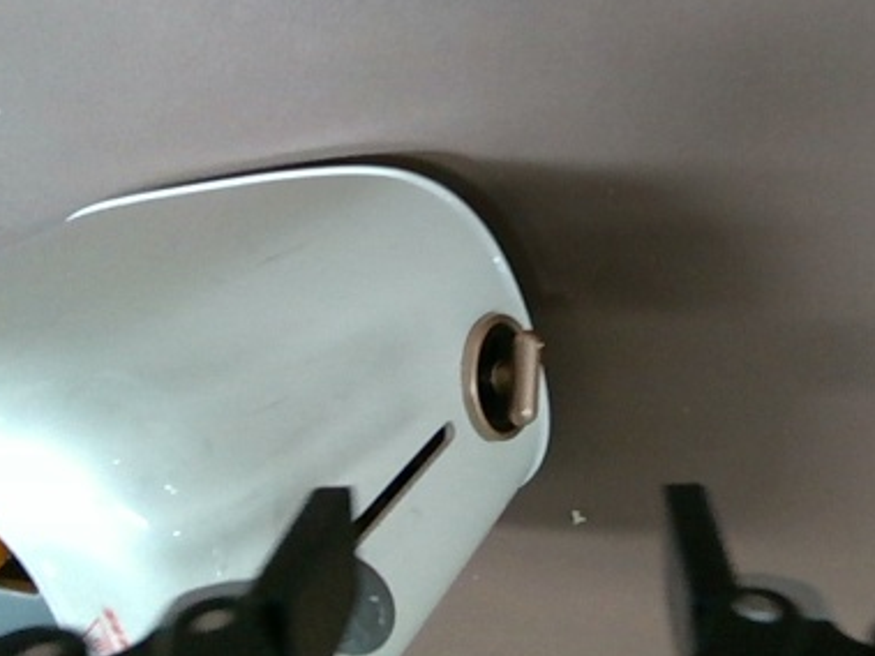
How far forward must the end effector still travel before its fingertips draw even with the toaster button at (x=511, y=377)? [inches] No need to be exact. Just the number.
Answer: 5
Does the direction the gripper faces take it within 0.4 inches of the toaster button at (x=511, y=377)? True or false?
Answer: False.
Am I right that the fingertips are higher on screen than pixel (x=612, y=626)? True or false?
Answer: True.
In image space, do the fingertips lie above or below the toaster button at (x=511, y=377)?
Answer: Below.
